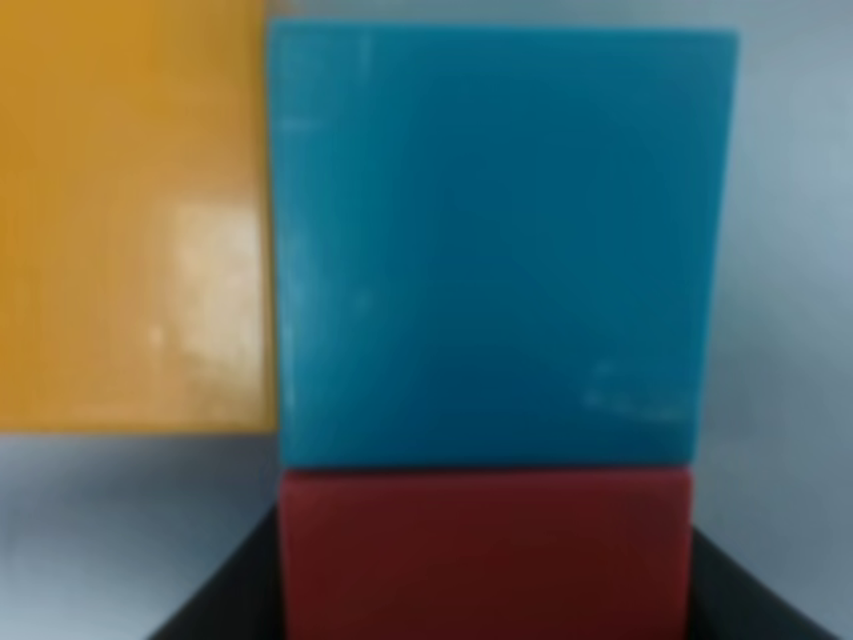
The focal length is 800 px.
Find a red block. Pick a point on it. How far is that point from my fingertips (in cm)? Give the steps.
Where the fingertips would meet: at (454, 531), depth ≈ 12.0 cm
Red block: at (487, 554), depth ≈ 8.4 cm
Forward = object depth - fingertip depth = 8.4 - 12.0 = -3.6 cm
Right of the fingertips ≈ 0.2 cm
Down from the fingertips ≈ -0.7 cm
Straight-line distance = sqrt(forward^2 + right^2 + down^2) = sqrt((-3.6)^2 + 0.2^2 + (-0.7)^2) = 3.7 cm
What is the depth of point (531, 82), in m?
0.075
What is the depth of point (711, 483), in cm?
11.8
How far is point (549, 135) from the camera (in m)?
0.076
